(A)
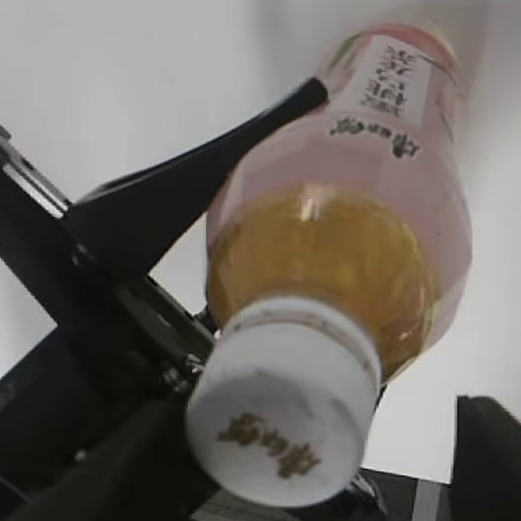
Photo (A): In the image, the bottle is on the right.
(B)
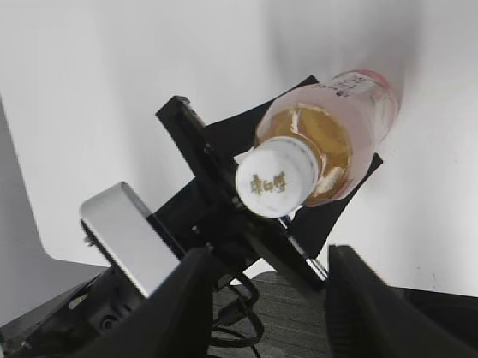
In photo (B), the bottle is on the right.
